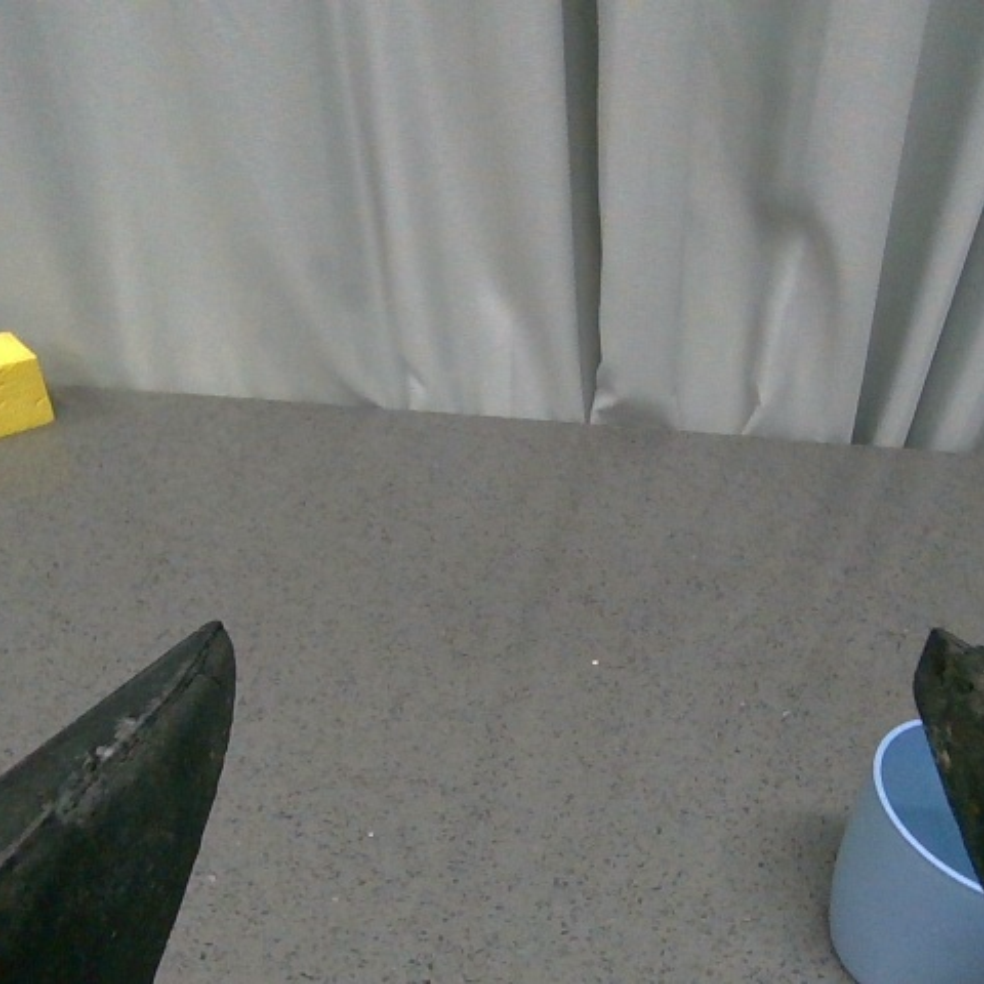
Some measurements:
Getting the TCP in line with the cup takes 131 mm right and 182 mm down.
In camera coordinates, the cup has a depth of 279 mm.
